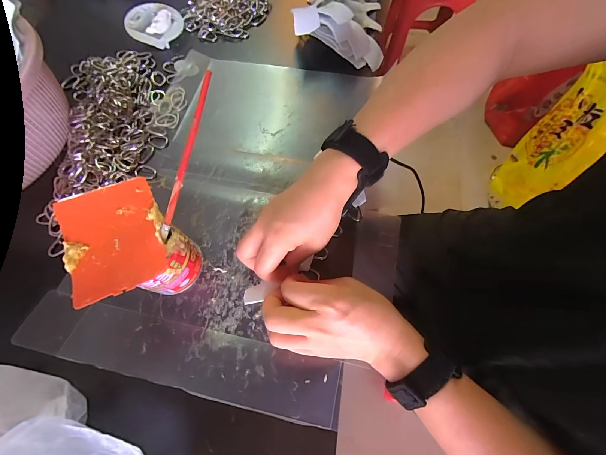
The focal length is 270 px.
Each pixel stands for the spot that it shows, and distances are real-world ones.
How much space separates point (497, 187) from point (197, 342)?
114.3 centimetres

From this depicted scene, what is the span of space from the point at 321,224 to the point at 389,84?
132 millimetres

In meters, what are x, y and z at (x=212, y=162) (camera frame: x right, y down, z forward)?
(-0.118, -0.085, 0.356)

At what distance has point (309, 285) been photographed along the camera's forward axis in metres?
0.24

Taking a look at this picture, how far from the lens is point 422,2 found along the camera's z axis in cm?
109.9

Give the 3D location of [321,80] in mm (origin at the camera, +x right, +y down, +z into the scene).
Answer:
(28, -224, 416)

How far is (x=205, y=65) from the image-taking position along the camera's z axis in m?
0.42

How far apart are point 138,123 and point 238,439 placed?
41.4cm

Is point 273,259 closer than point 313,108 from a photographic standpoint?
Yes

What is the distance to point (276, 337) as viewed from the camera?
23.5 cm

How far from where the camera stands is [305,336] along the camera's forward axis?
0.23 meters

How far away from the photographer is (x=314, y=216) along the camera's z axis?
0.23m

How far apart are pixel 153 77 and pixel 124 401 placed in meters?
0.44

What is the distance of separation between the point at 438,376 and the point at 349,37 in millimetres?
427

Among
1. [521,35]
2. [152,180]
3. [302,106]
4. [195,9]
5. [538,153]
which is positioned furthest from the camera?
[538,153]

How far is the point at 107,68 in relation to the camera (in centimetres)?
41.6

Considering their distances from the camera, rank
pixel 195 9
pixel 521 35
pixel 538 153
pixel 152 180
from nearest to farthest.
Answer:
pixel 521 35
pixel 152 180
pixel 195 9
pixel 538 153

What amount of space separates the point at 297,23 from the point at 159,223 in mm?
331

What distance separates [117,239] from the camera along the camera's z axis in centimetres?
24.4

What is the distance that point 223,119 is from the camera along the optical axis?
0.38m

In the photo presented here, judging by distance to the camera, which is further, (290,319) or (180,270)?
(180,270)

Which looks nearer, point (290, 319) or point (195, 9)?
point (290, 319)

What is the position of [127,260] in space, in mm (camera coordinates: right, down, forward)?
(-152, 29, 236)
